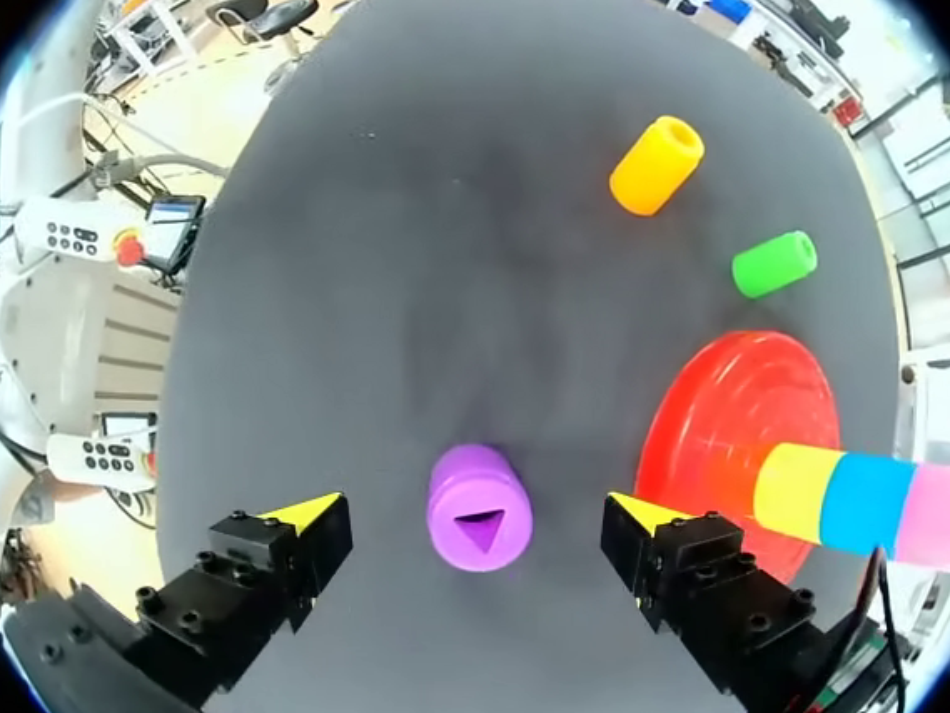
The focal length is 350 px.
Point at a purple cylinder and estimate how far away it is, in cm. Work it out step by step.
Location: (478, 500)
Opposite edges: (428, 508), (530, 508)
Size in pixels = 530 - 428 = 102 px
Physical size: about 2.8 cm
Distance from the camera = focal length * physical size / size in pixels = 350 * 2.8 / 102 = 9.6 cm
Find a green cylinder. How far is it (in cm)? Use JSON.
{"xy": [760, 274], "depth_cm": 14.7}
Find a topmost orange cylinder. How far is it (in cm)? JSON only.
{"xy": [663, 157], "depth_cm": 12.1}
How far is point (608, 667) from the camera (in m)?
0.14
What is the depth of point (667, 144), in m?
0.11
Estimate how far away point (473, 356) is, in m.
0.15
